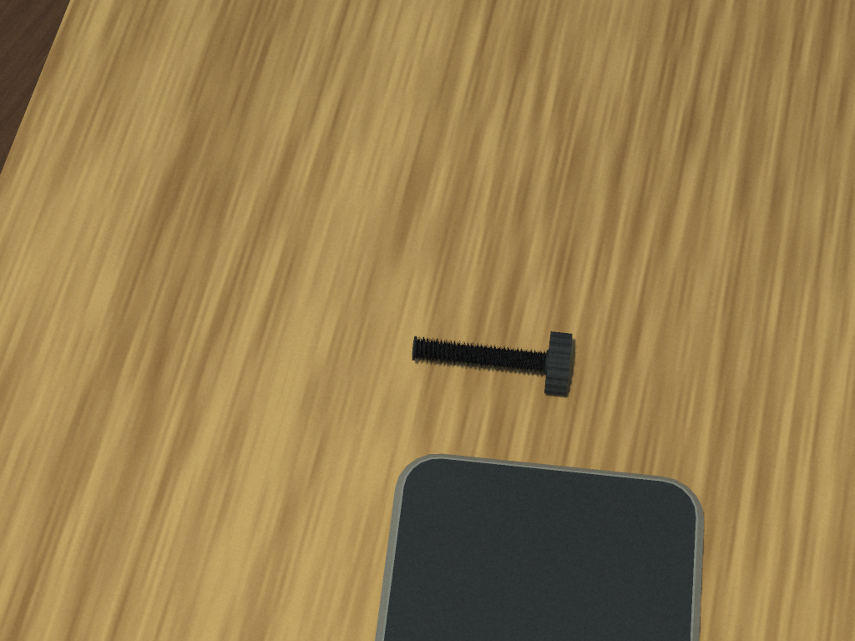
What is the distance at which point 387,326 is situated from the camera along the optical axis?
436 millimetres

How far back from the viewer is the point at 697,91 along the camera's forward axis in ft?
1.541

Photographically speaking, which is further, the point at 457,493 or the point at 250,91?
the point at 250,91

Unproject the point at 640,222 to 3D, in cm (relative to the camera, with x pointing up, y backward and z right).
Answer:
(2.4, -45.1, 5.2)

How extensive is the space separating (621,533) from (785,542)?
38 millimetres

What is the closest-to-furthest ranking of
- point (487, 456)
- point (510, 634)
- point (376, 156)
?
point (510, 634) → point (487, 456) → point (376, 156)

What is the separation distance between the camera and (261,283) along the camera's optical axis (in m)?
0.442

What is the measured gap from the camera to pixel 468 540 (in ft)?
1.316

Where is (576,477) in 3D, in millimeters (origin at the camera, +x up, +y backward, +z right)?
(-35, -408, 33)

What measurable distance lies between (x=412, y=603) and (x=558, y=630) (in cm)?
3.2

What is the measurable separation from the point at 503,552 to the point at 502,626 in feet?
0.055

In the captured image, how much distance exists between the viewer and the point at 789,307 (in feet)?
1.440

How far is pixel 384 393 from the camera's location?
0.428 meters

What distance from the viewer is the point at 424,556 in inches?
15.73

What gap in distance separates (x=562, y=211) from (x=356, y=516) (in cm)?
9.5

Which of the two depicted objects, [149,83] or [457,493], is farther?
[149,83]

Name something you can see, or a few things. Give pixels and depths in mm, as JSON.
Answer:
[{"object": "bolt", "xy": [504, 357], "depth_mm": 422}]

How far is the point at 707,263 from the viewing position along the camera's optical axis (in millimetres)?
445
